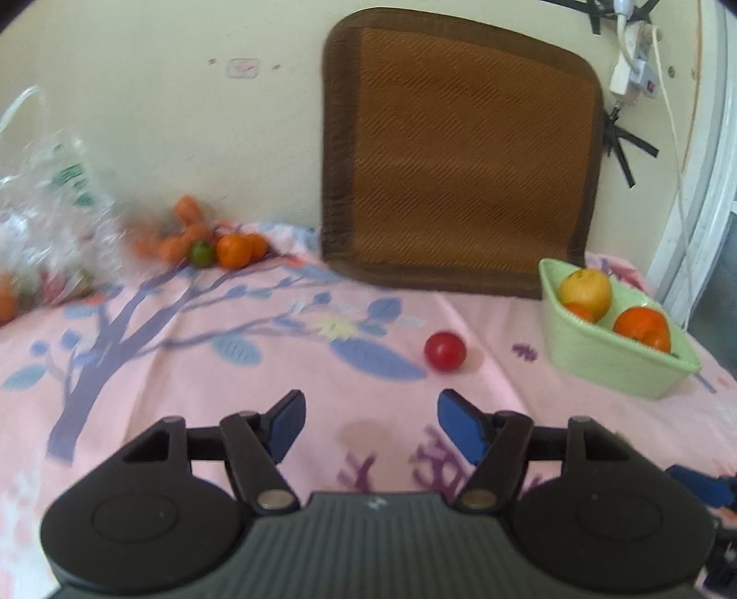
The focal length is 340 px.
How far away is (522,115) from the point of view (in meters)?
0.344

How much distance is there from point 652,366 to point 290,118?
0.435 m

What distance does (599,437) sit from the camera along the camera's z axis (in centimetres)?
7.7

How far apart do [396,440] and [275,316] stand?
14.2 centimetres

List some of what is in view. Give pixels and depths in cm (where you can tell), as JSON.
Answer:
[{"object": "crumpled clear plastic bag", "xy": [46, 221]}, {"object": "red tomato", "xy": [445, 351], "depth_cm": 22.8}, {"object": "yellow fruit", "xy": [586, 287], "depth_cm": 31.1}, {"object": "pale green basket", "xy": [599, 355], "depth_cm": 23.3}, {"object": "brown woven mat", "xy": [461, 161], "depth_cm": 37.2}]

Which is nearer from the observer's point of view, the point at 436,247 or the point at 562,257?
the point at 436,247

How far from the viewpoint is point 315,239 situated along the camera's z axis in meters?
0.383

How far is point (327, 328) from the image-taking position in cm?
26.3

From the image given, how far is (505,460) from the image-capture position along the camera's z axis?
0.073 m

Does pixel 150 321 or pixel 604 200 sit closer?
pixel 150 321

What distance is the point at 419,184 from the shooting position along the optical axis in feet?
1.256

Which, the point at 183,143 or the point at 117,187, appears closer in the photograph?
the point at 117,187

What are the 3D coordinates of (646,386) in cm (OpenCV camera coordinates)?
(23.7, 6.1, 23.0)

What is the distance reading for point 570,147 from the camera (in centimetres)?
36.9

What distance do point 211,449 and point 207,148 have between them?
14.62 inches

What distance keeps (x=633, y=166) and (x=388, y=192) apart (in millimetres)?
431

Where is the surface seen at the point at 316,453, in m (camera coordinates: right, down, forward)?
(-0.031, 0.070, 0.165)

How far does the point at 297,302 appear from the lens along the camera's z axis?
0.292m
